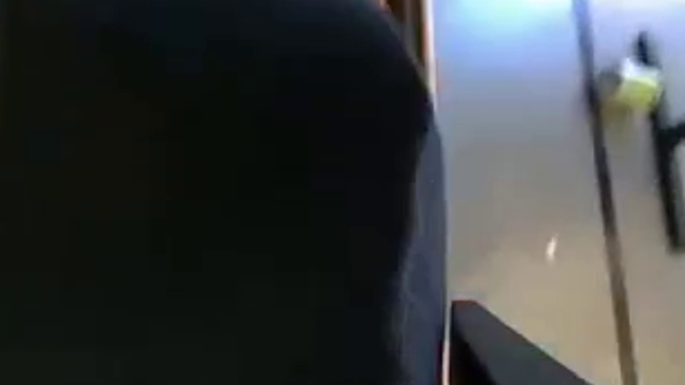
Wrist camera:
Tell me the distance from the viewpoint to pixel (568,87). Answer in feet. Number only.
6.9
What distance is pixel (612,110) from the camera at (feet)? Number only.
7.3
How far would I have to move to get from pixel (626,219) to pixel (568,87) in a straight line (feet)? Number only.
1.4
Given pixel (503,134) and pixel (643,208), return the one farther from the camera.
pixel (643,208)
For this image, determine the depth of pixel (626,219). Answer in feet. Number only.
6.9
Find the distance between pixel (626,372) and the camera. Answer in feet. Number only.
6.2
